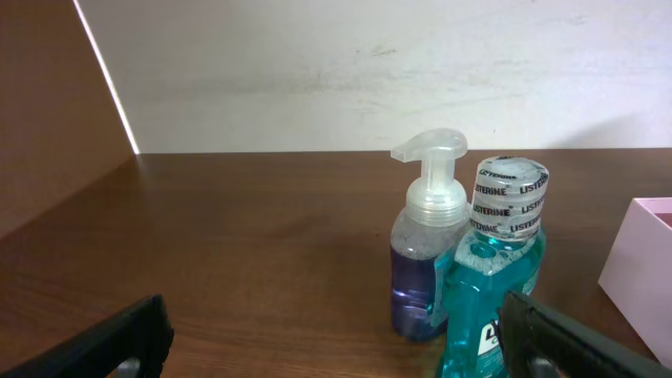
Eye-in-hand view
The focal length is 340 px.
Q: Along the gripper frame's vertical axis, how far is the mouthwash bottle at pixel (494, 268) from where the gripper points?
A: down by 33 mm
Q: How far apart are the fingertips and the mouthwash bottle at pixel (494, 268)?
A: 101 mm
